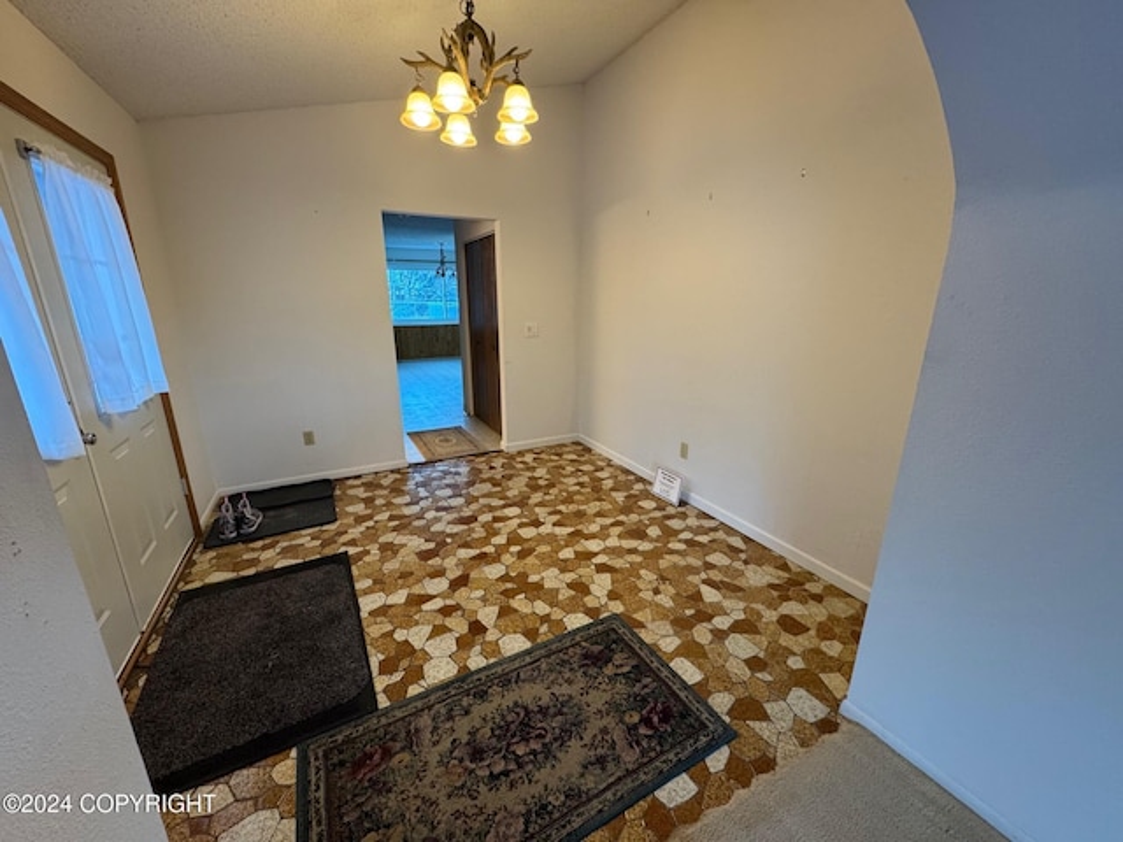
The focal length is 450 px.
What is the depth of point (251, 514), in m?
2.936
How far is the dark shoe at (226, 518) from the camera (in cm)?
289.5
